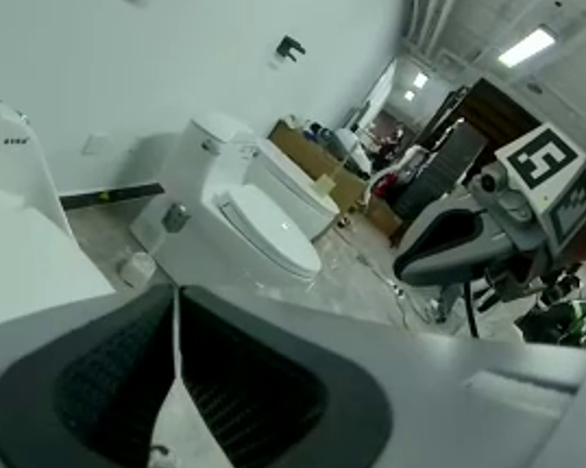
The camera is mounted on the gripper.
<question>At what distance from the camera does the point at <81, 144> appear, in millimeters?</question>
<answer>939 millimeters</answer>
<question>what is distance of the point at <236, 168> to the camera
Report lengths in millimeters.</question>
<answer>1395 millimeters</answer>
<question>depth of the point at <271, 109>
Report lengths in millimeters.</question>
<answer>2211 millimeters</answer>
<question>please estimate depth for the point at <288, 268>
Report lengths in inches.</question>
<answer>49.0 inches</answer>
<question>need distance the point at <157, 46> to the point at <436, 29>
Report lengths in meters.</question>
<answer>4.235 meters</answer>
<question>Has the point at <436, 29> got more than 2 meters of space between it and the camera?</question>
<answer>yes</answer>
